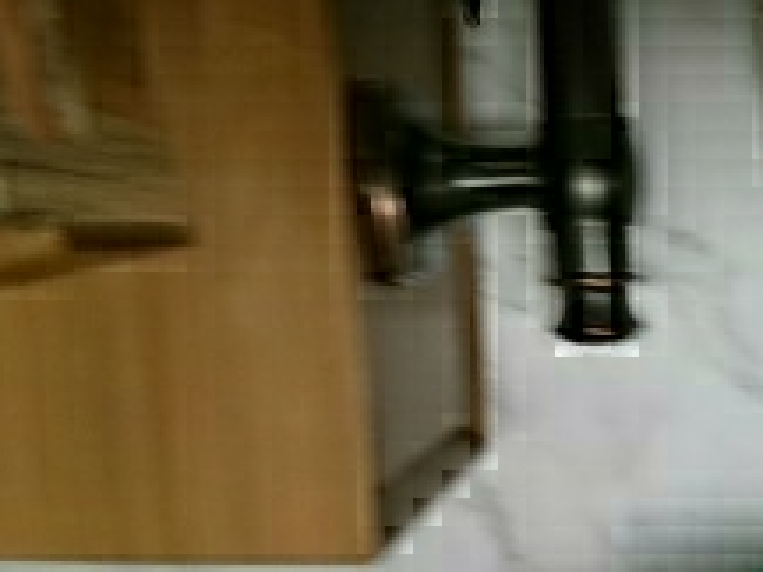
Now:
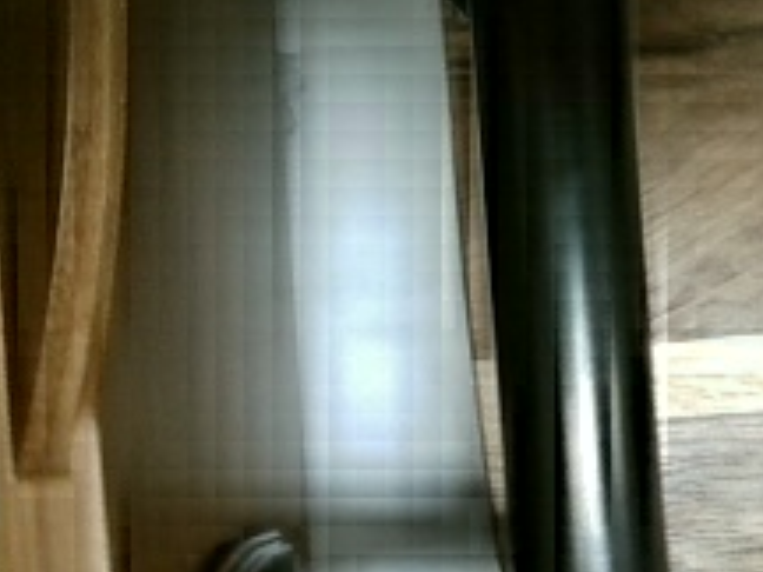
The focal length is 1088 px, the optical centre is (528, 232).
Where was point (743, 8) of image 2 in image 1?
out of view
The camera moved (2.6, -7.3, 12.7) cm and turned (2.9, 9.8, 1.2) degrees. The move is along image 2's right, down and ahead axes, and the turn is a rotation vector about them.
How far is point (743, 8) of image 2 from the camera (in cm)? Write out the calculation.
In image 1: out of view, so can't triangulate
Estimated depth ≈ 21.0 cm
